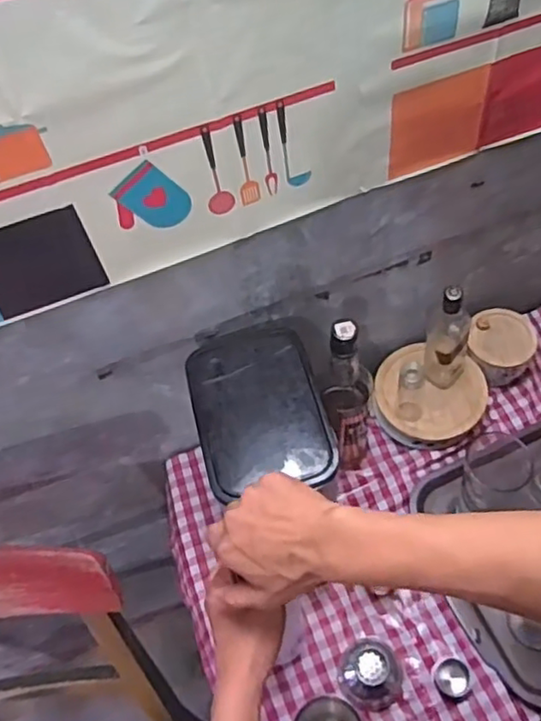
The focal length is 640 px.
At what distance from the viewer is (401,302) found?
2.800 feet

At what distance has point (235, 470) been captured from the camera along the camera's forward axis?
0.663 metres

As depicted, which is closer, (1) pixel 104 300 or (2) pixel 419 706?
(1) pixel 104 300

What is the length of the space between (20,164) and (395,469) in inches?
23.64

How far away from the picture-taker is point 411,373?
799 mm

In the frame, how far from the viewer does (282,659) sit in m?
0.760

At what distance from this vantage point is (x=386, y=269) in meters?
0.794

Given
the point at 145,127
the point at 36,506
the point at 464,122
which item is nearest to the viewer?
the point at 145,127

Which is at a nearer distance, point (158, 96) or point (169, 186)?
point (158, 96)

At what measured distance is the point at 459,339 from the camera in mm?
822

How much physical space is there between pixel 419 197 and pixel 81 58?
0.395 m

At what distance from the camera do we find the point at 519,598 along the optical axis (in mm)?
375

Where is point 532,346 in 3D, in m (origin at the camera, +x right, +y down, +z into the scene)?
(0.369, -0.020, 0.879)

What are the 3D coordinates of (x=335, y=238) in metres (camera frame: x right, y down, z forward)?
(0.075, -0.138, 0.709)

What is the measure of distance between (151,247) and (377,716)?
1.880ft

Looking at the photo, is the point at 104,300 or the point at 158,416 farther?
the point at 158,416

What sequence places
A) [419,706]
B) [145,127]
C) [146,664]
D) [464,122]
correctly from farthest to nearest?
[146,664]
[419,706]
[464,122]
[145,127]

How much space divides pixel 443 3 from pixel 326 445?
41.9 centimetres

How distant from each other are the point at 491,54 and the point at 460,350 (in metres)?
0.371

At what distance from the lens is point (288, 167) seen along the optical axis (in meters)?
0.612

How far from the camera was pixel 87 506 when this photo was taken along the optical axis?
970mm

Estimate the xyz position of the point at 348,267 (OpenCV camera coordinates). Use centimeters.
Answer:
(9.6, -11.2, 75.6)

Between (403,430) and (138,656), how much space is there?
17.55 inches
